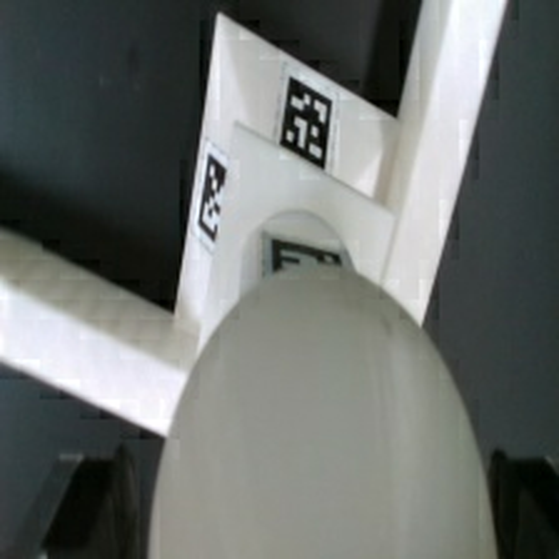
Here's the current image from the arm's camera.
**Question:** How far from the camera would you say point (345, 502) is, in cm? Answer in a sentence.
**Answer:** The z-distance from the camera to point (345, 502) is 5.8 cm.

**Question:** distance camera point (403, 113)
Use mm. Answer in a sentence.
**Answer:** Looking through the camera, point (403, 113) is about 179 mm away.

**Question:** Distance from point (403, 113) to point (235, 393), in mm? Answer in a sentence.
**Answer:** The vector from point (235, 393) to point (403, 113) has a length of 141 mm.

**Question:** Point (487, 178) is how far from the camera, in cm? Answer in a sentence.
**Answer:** The camera sees point (487, 178) at a depth of 19.3 cm.

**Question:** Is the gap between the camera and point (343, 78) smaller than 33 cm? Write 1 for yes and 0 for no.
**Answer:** 1

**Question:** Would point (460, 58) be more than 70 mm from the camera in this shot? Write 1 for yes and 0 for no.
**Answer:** 1

